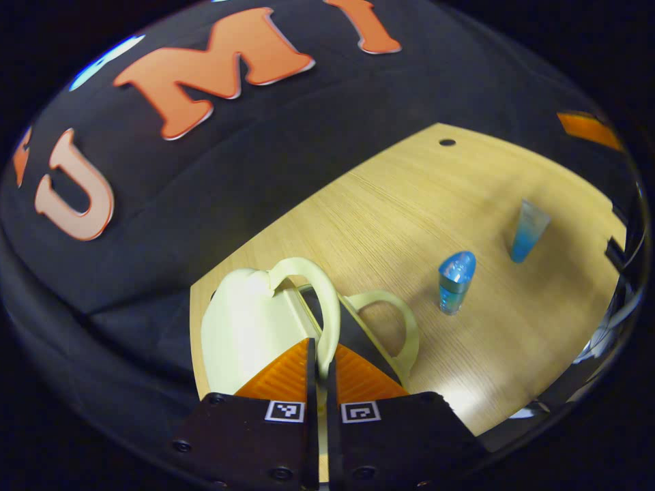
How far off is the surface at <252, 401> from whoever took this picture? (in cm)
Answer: About 5.4 centimeters.
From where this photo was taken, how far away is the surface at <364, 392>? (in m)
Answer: The surface at <364, 392> sits about 0.069 meters away.
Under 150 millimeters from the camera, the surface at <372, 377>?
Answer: Yep.
